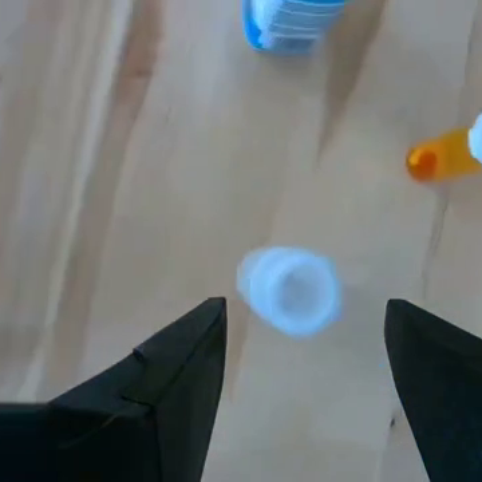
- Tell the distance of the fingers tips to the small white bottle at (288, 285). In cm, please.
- approximately 11.7 cm
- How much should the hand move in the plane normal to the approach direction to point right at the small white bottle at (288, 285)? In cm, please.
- left 0.3 cm, down 4.2 cm
